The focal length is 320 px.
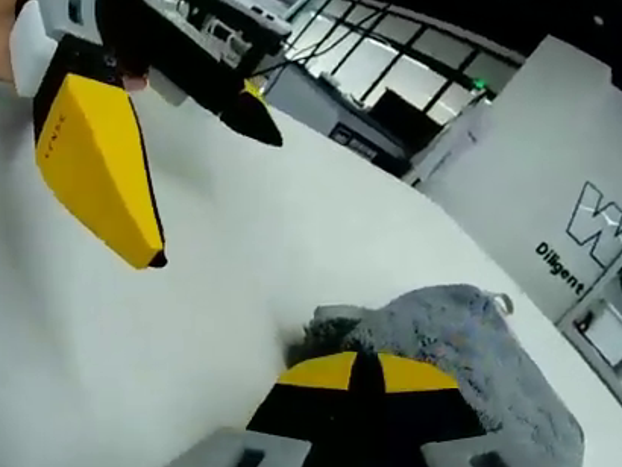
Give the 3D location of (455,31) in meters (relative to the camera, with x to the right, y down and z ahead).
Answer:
(1.806, -2.640, 3.260)

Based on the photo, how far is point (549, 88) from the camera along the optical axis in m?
1.984

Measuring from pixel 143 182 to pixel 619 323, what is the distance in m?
2.354

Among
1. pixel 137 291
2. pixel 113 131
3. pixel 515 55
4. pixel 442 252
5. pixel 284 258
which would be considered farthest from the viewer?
pixel 515 55

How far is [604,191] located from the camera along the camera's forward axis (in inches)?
67.35

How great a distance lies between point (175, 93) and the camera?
17.5cm

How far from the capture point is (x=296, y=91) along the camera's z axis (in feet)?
8.132

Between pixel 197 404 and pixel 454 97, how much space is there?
13.421 ft

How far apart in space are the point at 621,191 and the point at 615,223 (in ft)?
0.887

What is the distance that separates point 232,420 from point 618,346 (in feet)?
7.721

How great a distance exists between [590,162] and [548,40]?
1254mm

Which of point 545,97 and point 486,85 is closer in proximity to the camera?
point 545,97

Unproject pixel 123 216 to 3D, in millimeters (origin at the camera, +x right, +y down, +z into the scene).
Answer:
(-53, -4, 79)

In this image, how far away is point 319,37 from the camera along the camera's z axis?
5.309 metres

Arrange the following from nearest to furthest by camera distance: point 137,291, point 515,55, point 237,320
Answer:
point 137,291, point 237,320, point 515,55

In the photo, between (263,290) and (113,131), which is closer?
(113,131)

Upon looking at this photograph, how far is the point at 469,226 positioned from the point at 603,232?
116.8cm

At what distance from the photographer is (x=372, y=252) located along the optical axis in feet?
1.056

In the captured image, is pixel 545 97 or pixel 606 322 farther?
pixel 545 97

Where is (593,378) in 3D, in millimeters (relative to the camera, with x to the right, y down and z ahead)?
(718, 415, 536)

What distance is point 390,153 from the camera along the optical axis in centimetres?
256.2

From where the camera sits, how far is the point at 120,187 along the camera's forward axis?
0.257 ft

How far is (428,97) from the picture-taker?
3.637 metres
